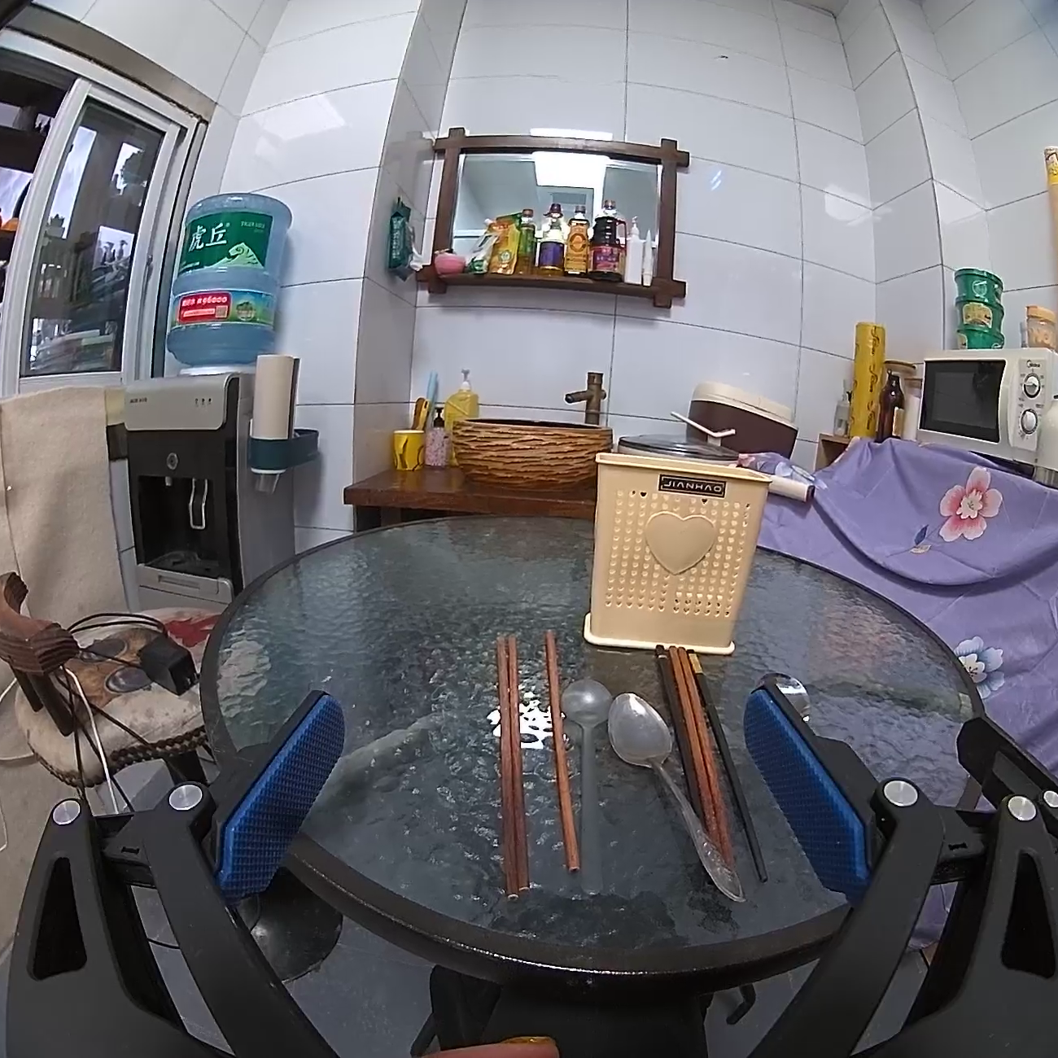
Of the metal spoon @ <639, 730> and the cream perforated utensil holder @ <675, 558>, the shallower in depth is the metal spoon.
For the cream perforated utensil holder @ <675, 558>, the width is 133mm.
